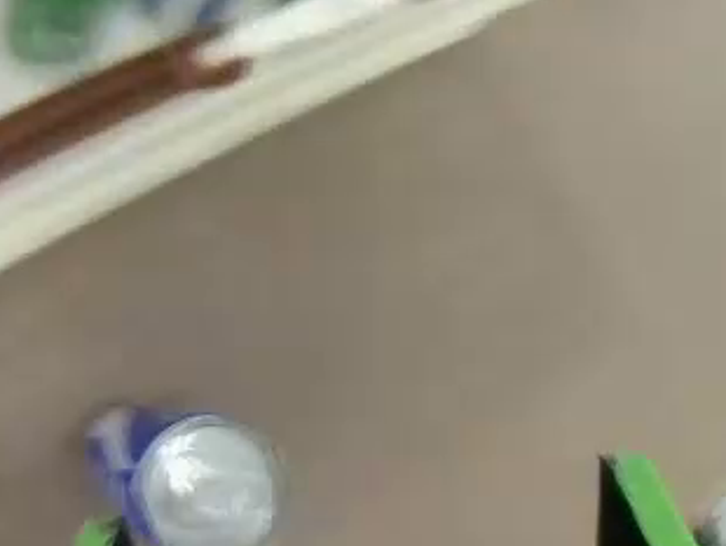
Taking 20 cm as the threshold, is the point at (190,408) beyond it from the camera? yes
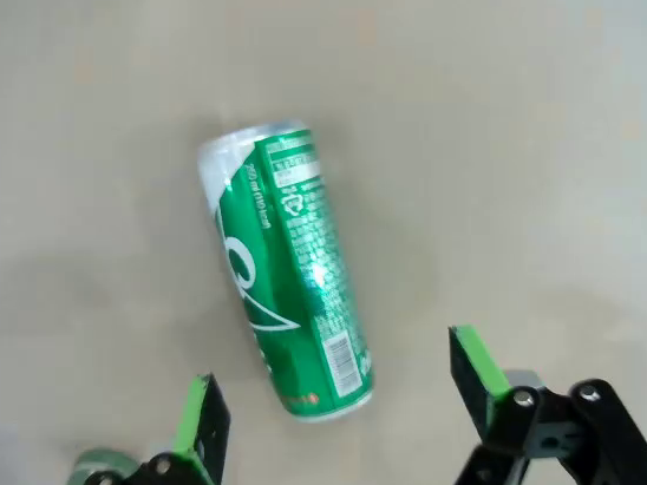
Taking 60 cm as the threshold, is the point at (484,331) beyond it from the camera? no
